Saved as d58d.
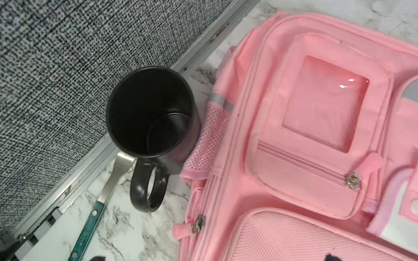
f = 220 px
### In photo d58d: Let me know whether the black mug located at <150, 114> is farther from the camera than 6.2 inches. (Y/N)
Y

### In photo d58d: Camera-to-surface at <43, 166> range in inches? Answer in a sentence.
The range from the camera to the surface at <43, 166> is 9.9 inches.

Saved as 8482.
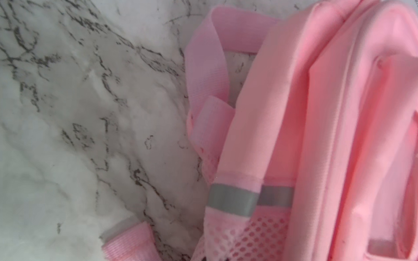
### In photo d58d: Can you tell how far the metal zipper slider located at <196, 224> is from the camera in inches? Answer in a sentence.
The range from the camera to the metal zipper slider located at <196, 224> is 7.3 inches.

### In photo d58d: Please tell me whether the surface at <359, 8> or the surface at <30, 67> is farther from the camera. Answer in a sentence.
Depth comparison of the surface at <359, 8> and the surface at <30, 67>: the farther is the surface at <359, 8>.

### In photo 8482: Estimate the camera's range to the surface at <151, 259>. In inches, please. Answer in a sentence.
Measured from the camera, the surface at <151, 259> is 4.8 inches away.

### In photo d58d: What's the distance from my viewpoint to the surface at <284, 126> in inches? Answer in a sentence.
The surface at <284, 126> sits 8.0 inches from the camera.

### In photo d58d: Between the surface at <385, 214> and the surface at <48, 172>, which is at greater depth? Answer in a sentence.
Measured from the camera, the farther of the surface at <385, 214> and the surface at <48, 172> is the surface at <48, 172>.

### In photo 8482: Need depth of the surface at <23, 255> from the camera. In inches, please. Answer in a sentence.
The surface at <23, 255> is at a depth of 4.0 inches.

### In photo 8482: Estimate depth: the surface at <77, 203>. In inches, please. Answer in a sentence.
The distance between the lens and the surface at <77, 203> is 4.4 inches.

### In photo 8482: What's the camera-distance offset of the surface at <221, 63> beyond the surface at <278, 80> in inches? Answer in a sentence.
How much farther the surface at <221, 63> is than the surface at <278, 80> from the camera: 1.9 inches.

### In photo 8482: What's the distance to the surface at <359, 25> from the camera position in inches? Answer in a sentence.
The surface at <359, 25> has a depth from the camera of 3.8 inches.

